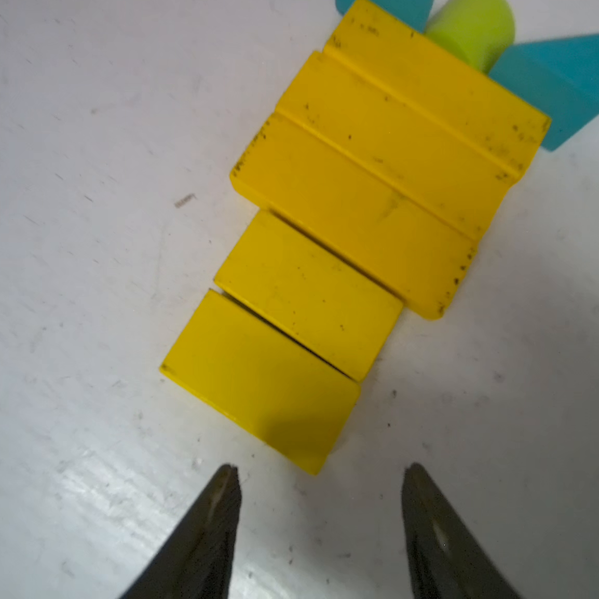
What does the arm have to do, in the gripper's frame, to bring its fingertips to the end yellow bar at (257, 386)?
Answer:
left 2 centimeters; up 1 centimeter; forward 3 centimeters
